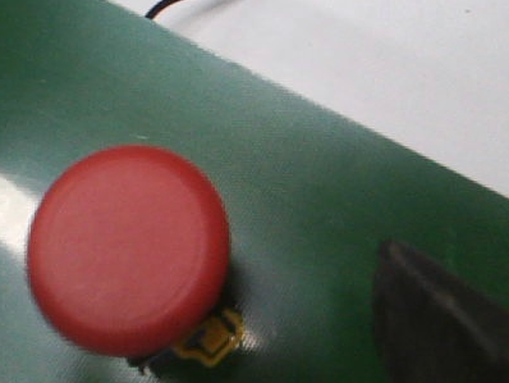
Any idea how wide the red button is? Answer in millimetres. Just the number.
35

Need depth of the red button from the camera. Answer in millimetres. Just the number.
109

